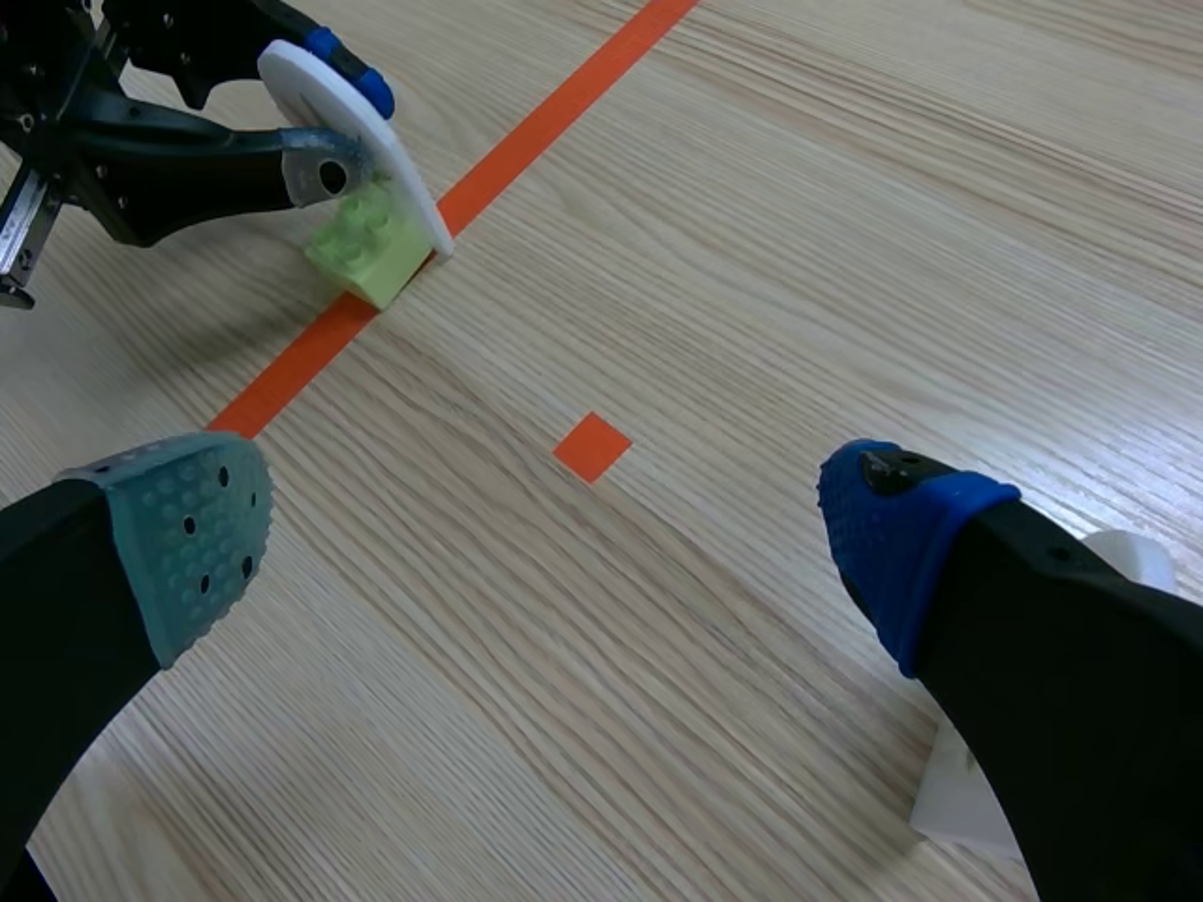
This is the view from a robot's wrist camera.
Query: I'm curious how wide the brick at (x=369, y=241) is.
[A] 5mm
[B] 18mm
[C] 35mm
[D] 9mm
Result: C
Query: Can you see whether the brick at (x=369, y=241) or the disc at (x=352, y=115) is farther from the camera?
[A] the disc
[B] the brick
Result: B
